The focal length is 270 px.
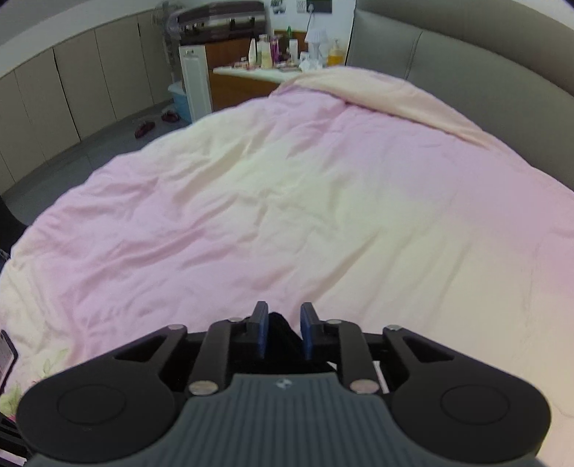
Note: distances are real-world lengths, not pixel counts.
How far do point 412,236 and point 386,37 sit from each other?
922 mm

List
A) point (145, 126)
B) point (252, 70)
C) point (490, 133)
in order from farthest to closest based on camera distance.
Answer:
1. point (145, 126)
2. point (252, 70)
3. point (490, 133)

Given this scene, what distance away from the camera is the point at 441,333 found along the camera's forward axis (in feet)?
0.81

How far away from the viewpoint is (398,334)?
8.4 centimetres

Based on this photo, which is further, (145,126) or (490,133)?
(145,126)

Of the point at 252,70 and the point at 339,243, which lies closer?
the point at 339,243

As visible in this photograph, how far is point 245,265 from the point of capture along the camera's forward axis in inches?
12.43

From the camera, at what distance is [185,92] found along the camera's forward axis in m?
1.89

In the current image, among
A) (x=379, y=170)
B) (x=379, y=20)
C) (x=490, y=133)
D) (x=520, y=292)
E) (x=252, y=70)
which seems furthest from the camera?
(x=252, y=70)

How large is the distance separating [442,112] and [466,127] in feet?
0.23

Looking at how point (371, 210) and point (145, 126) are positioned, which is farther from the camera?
point (145, 126)

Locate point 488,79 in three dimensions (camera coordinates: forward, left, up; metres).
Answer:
(0.593, -0.631, 0.495)

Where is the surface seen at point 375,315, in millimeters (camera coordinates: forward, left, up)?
(269, -92, -85)

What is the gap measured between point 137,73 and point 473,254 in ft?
10.45

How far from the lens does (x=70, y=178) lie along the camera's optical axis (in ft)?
5.90

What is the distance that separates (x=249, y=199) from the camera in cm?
39.0

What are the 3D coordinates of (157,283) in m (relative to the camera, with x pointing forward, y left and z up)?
(0.300, 0.154, -0.058)

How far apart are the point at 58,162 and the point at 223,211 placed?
9.436ft

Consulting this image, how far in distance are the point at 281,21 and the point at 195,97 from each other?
0.79 metres

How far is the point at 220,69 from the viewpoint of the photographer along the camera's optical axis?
1343 millimetres

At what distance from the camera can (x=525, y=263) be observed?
288mm

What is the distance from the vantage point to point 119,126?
240.7 cm

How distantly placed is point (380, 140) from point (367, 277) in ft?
1.08
